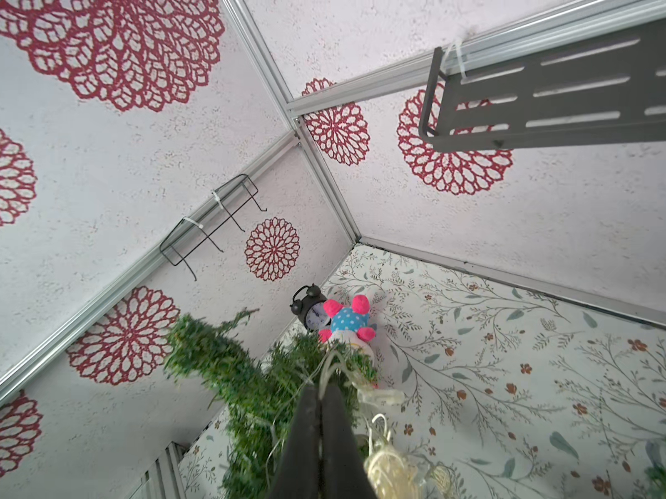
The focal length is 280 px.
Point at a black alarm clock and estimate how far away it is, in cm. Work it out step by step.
Position in the image: (309, 307)
Endpoints: (299, 320), (325, 296)
Size in the image = √((325 - 299)² + (320 - 296)²) = 35 px
Real size ≈ 8.3 cm
Depth = focal length · real size / size in the image = 280 · 8.3 / 35 = 66.4 cm
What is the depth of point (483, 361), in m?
0.491
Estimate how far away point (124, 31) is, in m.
0.509
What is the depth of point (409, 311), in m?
0.634
